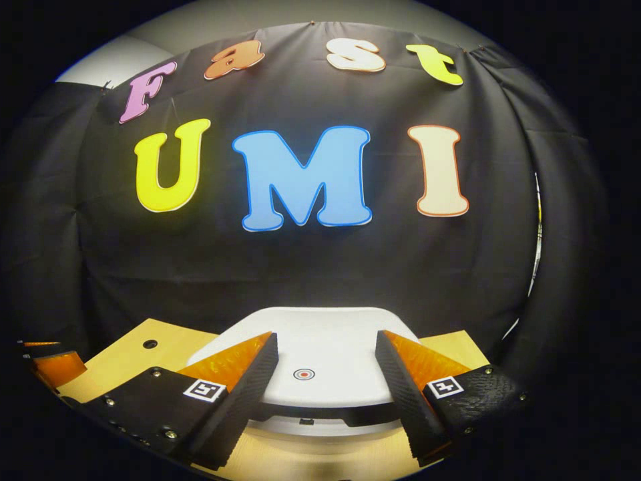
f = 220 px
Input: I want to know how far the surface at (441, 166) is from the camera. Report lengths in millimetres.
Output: Around 466 mm
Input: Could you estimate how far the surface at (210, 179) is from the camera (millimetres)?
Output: Around 484 mm
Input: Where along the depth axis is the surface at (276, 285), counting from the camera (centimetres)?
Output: Around 54.9 cm
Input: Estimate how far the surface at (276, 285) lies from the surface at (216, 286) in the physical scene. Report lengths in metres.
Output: Around 0.187 m
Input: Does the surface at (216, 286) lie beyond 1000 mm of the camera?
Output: No
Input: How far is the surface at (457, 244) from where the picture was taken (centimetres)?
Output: Around 51.0 cm
